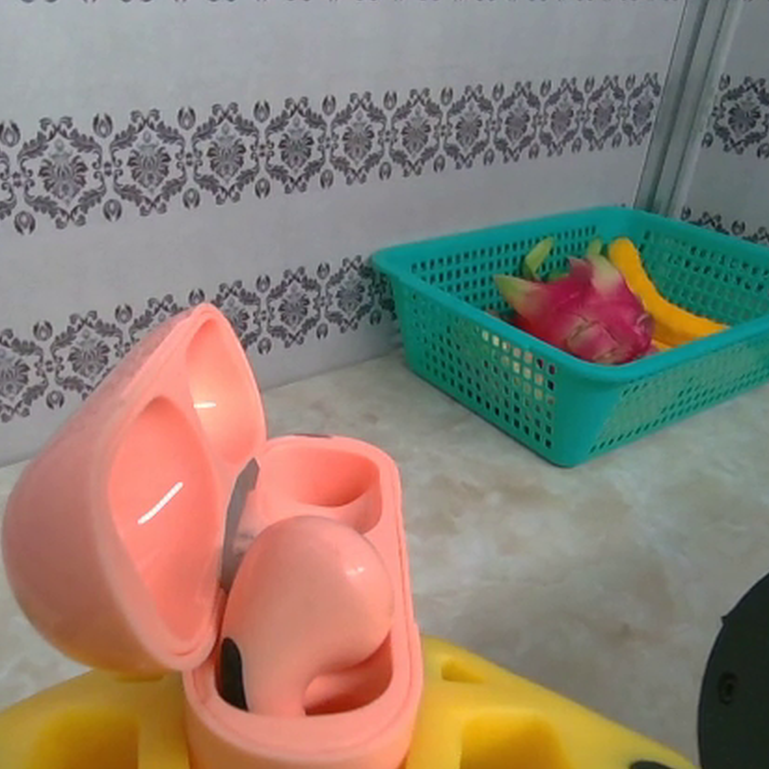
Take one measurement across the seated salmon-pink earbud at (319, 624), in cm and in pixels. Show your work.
Actual size ≈ 1.5 cm
Opposite edges: (229, 594), (381, 645)
Size in the image = √((381 - 229)² + (645 - 594)²) = 160 px
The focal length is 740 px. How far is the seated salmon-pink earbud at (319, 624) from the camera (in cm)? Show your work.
Distance from the camera = focal length · actual size / size in the image = 740 · 1.5 / 160 = 6.9 cm
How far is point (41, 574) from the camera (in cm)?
6.3
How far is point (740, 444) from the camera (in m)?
0.583
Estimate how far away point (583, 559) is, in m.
0.466
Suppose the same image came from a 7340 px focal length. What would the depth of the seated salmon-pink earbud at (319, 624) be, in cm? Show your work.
Distance from the camera = focal length · actual size / size in the image = 7340 · 1.5 / 160 = 68.8 cm
